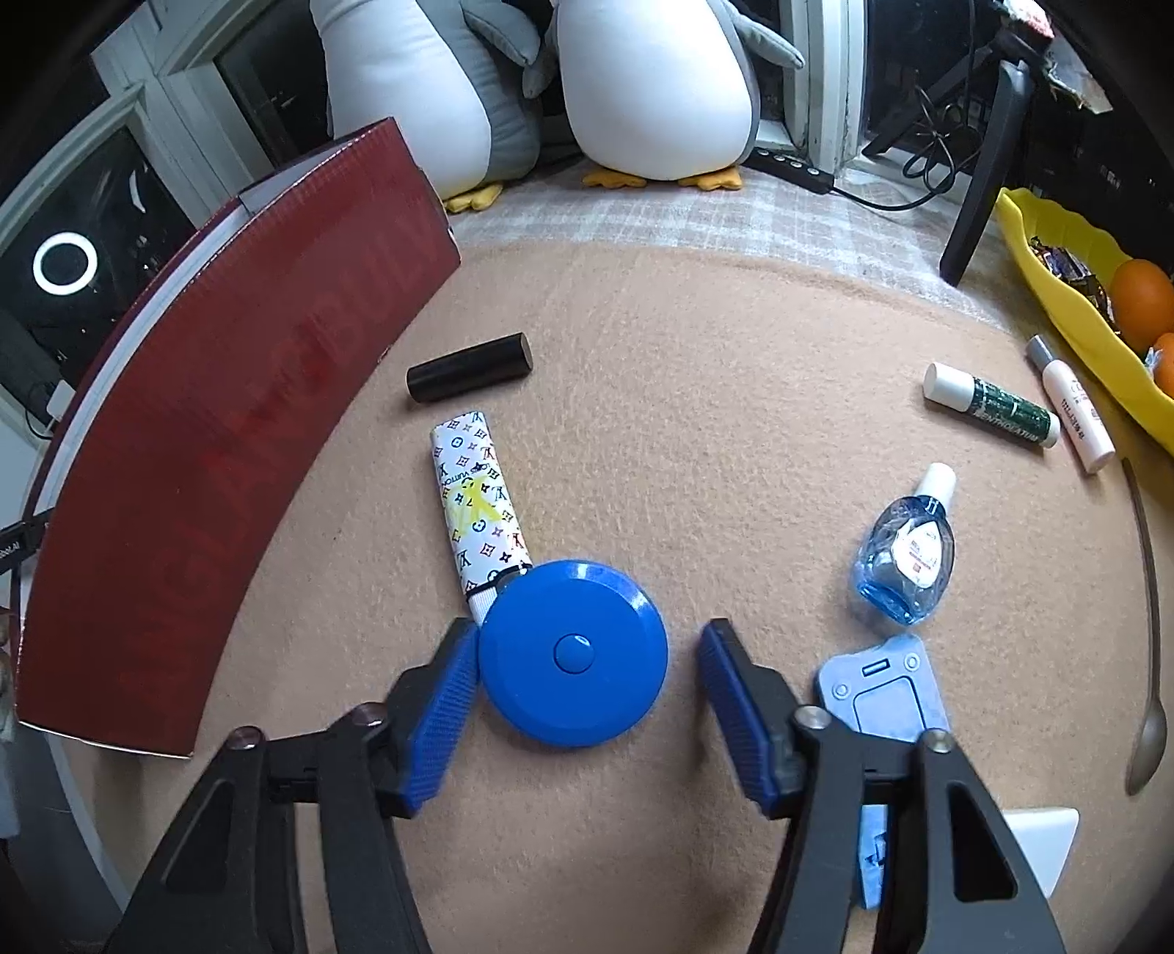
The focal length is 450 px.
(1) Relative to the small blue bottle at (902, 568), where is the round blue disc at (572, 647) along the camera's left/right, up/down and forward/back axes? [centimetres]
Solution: left: 9.1 cm, down: 1.9 cm and forward: 0.8 cm
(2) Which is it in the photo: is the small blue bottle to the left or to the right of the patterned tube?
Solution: right
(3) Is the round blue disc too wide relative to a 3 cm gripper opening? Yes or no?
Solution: yes
